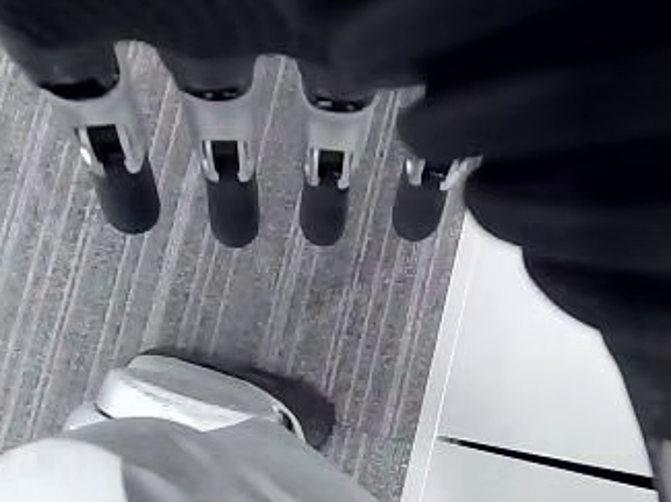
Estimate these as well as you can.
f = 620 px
Estimate how far from the lens pixel (546, 207) is. No need to be exact. 0.06 m
Which is at a greater distance from the camera, pixel (261, 472) or pixel (391, 110)? Pixel (391, 110)
At what distance from the camera does pixel (48, 73) appear? No need to be exact. 0.12 m
How far is pixel (601, 201) from me, looking through this camera? No need to be exact. 0.06 m
